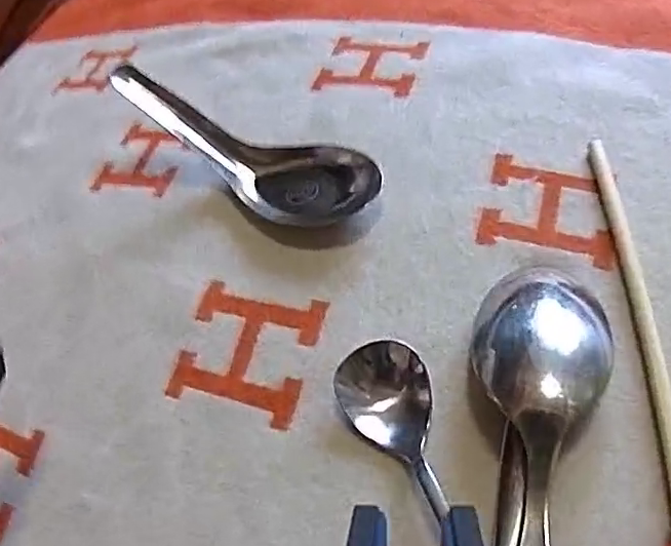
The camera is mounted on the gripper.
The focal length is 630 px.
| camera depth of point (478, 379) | 174 mm. |
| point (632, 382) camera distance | 162 mm. |
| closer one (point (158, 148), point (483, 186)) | Point (483, 186). |
